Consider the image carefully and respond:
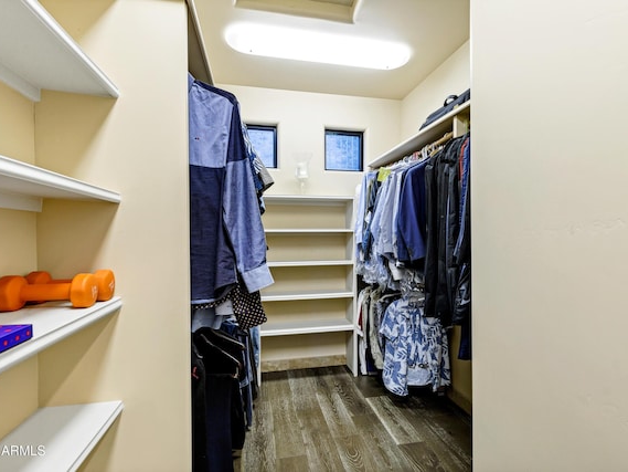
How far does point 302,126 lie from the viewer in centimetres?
289

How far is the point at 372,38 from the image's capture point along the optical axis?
2068mm

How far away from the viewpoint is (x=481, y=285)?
86cm

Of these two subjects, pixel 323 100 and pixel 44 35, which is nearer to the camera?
pixel 44 35

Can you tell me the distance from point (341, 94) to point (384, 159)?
860mm

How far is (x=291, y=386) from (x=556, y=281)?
226 cm

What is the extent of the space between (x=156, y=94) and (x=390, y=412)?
226 cm

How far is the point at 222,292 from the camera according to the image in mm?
1169

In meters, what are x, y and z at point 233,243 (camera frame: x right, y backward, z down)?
(-0.31, -1.15, 0.03)

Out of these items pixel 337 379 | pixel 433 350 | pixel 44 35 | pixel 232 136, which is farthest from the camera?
pixel 337 379

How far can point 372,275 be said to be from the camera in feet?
7.72

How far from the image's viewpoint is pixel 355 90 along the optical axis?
2830 millimetres

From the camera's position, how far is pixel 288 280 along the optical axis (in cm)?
289

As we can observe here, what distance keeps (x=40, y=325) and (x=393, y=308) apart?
1919 mm

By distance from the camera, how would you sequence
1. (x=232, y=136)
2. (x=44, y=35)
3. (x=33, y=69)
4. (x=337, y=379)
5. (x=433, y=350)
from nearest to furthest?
(x=44, y=35)
(x=33, y=69)
(x=232, y=136)
(x=433, y=350)
(x=337, y=379)

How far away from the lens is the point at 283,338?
287 cm

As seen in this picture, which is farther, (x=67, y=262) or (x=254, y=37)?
(x=254, y=37)

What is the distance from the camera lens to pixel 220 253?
1147 millimetres

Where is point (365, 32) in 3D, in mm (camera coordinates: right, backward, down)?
(357, -2010, -1395)

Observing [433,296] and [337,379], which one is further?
[337,379]

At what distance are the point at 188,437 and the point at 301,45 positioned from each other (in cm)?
242

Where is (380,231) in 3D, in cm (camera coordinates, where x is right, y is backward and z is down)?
(48, -210, -3)

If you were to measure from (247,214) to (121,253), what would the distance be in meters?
0.45
